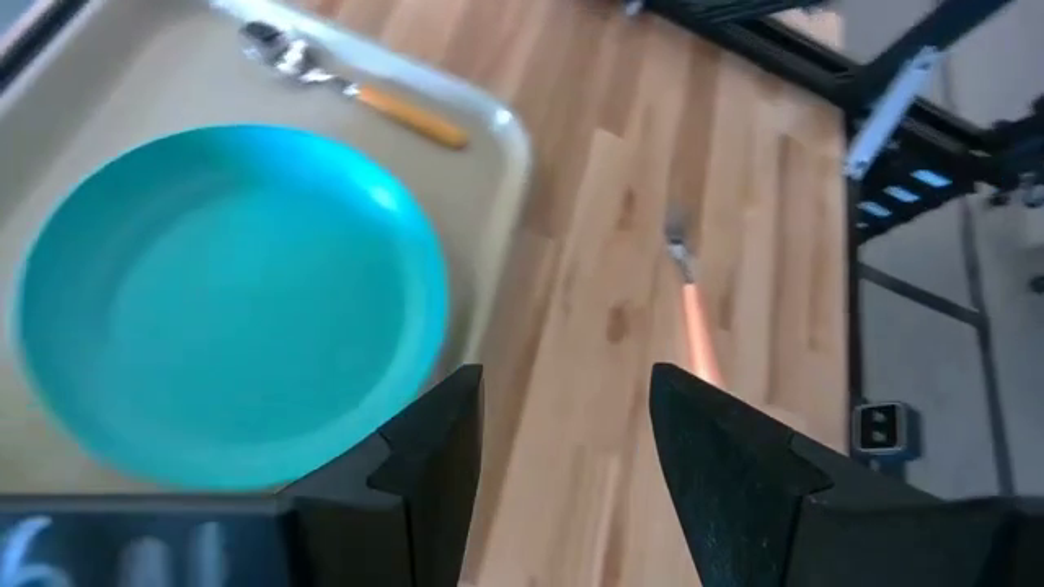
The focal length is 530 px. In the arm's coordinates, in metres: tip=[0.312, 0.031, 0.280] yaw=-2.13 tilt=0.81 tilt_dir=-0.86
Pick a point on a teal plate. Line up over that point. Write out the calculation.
Teal plate: pixel (234, 302)
Where the gripper would land: (418, 488)
Offset right in the image ≈ -0.137 m
Offset up in the image ≈ 0.117 m
Image right, in the arm's axes = (cos(yaw), sin(yaw)) = (cos(-2.13), sin(-2.13)) = (-0.531, -0.848)
Image up, in the arm's axes = (-sin(yaw), cos(yaw)) = (0.848, -0.531)
Move = offset right · image right + offset up · image up = -0.137 · (-0.531, -0.848) + 0.117 · (0.848, -0.531) = (0.172, 0.054) m
Goal = tip + move = (0.312, 0.031) + (0.172, 0.054) = (0.484, 0.085) m
Distance to move = √(0.172² + 0.054²) = 0.180 m
Lined up to begin with (within 0.02 m)? 0.180 ≥ 0.02, so no
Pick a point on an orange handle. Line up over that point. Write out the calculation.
Orange handle: pixel (418, 119)
Where the gripper would land: (418, 488)
Offset right in the image ≈ -0.027 m
Offset up in the image ≈ 0.302 m
Image right, in the arm's axes = (cos(yaw), sin(yaw)) = (cos(-2.13), sin(-2.13)) = (-0.531, -0.848)
Image up, in the arm's axes = (-sin(yaw), cos(yaw)) = (0.848, -0.531)
Move = offset right · image right + offset up · image up = -0.027 · (-0.531, -0.848) + 0.302 · (0.848, -0.531) = (0.270, -0.137) m
Goal = tip + move = (0.312, 0.031) + (0.270, -0.137) = (0.582, -0.106) m
Distance to move = √(0.270² + (-0.137)²) = 0.303 m
Lined up to begin with (within 0.02 m)? 0.303 ≥ 0.02, so no
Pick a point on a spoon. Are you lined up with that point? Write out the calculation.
Spoon: pixel (284, 51)
Where the gripper would land: (418, 488)
Offset right in the image ≈ -0.139 m
Offset up in the image ≈ 0.330 m
Image right, in the arm's axes = (cos(yaw), sin(yaw)) = (cos(-2.13), sin(-2.13)) = (-0.531, -0.848)
Image up, in the arm's axes = (-sin(yaw), cos(yaw)) = (0.848, -0.531)
Move = offset right · image right + offset up · image up = -0.139 · (-0.531, -0.848) + 0.330 · (0.848, -0.531) = (0.354, -0.057) m
Goal = tip + move = (0.312, 0.031) + (0.354, -0.057) = (0.666, -0.026) m
Distance to move = √(0.354² + (-0.057)²) = 0.359 m
Lined up (within 0.02 m)? 0.359 ≥ 0.02, so no
